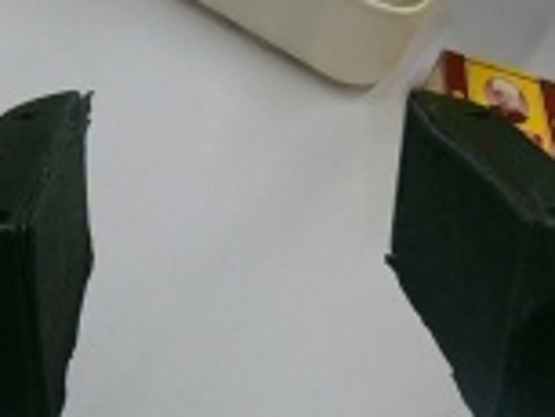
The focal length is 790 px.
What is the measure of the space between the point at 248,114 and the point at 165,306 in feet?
0.373

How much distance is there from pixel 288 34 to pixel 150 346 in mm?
172

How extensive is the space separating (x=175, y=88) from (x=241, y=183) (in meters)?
0.058

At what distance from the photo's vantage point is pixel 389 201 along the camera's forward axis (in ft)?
1.095

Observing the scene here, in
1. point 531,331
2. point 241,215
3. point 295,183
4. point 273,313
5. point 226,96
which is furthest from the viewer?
point 226,96

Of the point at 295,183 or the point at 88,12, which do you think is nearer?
the point at 295,183

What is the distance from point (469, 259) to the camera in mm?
94

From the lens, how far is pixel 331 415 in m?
0.255

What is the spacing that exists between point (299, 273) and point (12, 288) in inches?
8.51

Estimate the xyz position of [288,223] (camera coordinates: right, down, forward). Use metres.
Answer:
(0.003, 0.005, 0.307)

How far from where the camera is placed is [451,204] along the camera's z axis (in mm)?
98

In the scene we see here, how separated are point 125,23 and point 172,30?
23 millimetres

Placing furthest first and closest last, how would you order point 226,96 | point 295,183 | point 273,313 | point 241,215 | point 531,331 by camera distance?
1. point 226,96
2. point 295,183
3. point 241,215
4. point 273,313
5. point 531,331

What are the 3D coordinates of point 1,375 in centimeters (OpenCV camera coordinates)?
(-2.9, 1.8, 8.1)

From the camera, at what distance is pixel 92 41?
0.345 meters

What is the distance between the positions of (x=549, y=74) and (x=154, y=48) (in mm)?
223

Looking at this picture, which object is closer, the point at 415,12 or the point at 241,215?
the point at 241,215

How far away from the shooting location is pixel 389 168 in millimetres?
348

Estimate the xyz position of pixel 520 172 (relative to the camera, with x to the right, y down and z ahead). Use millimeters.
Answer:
(27, -4, 91)

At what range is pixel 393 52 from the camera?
14.02 inches

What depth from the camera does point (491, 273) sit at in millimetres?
89

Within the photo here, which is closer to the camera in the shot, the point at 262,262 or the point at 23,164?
the point at 23,164

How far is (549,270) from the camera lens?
3.27 inches
